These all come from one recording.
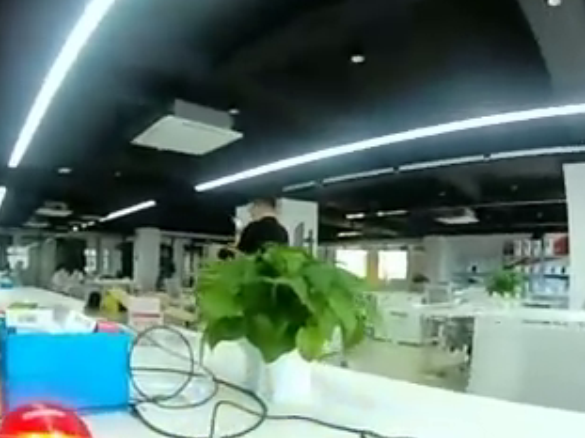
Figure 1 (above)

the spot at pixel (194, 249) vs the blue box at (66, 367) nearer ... the blue box at (66, 367)
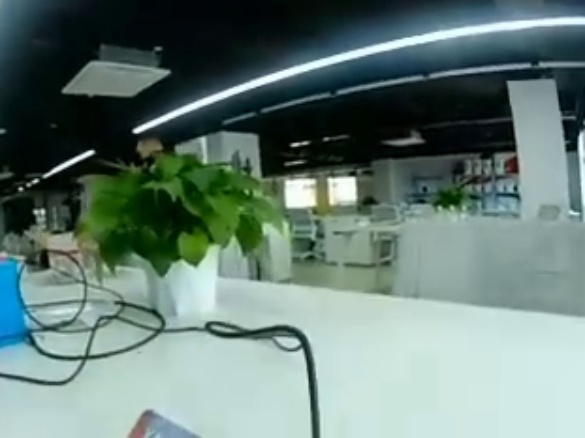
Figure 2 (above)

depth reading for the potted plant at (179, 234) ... 63 centimeters
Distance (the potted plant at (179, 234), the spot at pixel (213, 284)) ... 17 centimeters
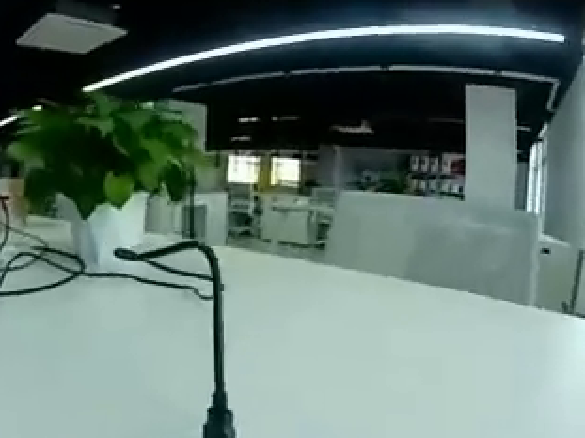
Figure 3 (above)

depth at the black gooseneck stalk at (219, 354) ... 19 centimeters
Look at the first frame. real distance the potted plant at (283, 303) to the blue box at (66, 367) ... 38 centimeters
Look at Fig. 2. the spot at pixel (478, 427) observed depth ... 29 centimeters
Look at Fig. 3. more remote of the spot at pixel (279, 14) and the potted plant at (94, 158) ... the spot at pixel (279, 14)
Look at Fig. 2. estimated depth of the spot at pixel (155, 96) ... 458 centimeters
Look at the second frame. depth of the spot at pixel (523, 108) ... 434 centimeters
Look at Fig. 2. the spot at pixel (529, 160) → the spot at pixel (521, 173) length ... 21 centimeters
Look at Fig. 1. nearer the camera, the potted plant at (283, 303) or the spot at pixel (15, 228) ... the potted plant at (283, 303)
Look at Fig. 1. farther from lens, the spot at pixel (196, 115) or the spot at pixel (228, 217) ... the spot at pixel (228, 217)
